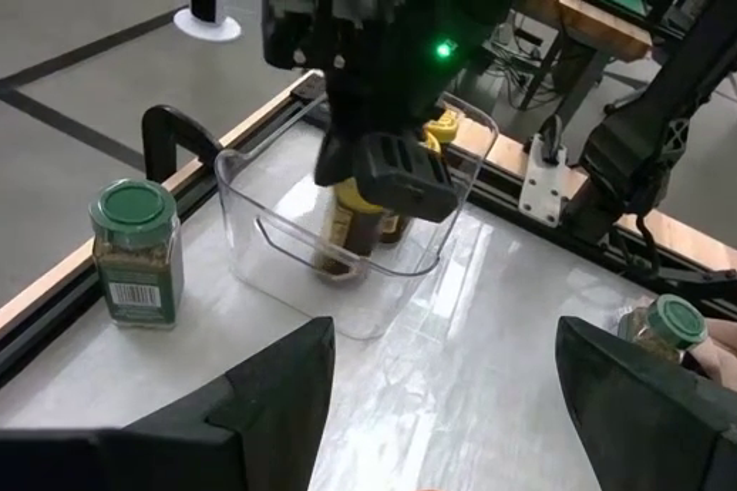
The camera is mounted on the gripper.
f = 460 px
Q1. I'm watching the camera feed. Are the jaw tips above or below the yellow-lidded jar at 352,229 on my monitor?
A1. below

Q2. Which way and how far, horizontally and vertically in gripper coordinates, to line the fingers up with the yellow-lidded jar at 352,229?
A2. left 0.055m, down 0.045m

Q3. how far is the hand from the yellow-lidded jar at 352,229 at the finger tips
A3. 0.260m

